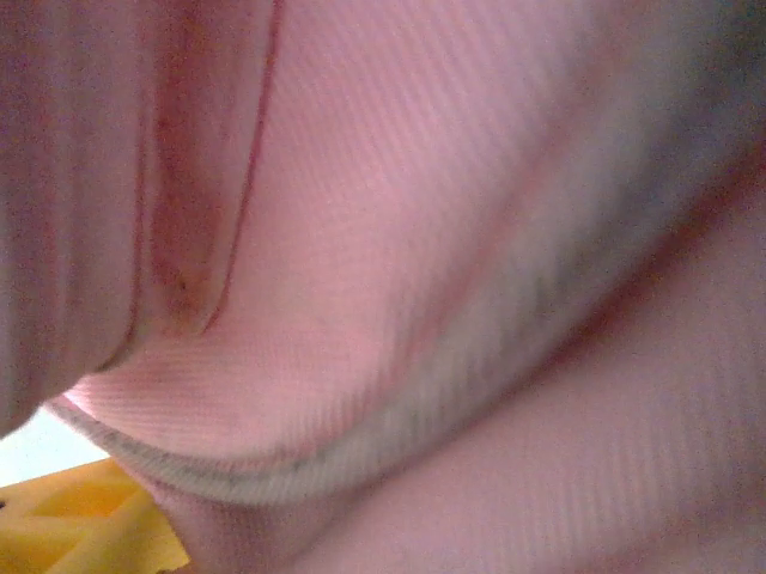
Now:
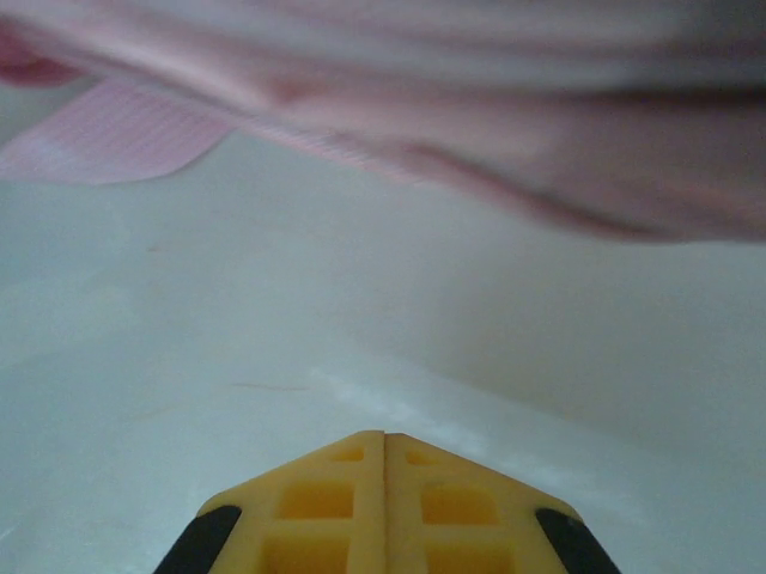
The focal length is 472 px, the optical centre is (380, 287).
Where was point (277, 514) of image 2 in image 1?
on the gripper
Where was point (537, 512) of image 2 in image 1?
on the gripper
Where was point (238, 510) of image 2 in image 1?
on the gripper
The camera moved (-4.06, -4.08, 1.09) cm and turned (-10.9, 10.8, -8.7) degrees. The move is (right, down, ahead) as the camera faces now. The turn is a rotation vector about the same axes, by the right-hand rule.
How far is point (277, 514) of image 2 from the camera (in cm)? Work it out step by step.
Match in image 1: it moves with the camera, so can't triangulate
Depth ≈ 6.3 cm
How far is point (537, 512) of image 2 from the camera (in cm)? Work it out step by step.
Match in image 1: it moves with the camera, so can't triangulate
Depth ≈ 6.2 cm
